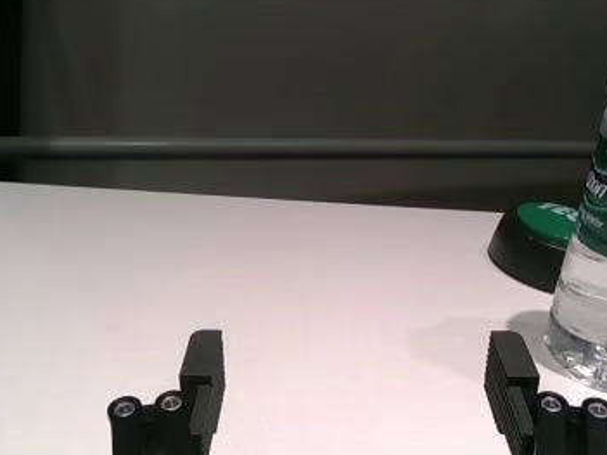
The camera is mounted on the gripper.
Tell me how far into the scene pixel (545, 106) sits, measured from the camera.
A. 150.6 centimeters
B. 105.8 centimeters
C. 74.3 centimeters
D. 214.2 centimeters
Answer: B.
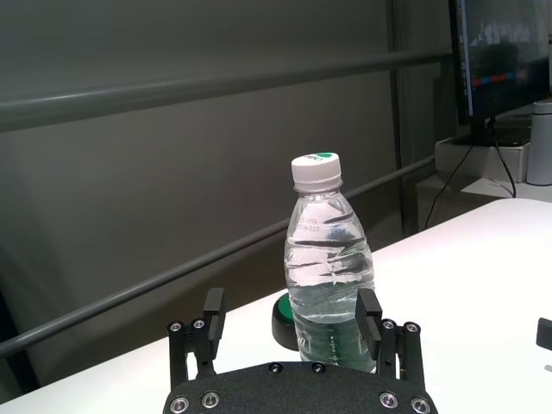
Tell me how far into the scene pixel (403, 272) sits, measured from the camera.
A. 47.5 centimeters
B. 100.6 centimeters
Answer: A.
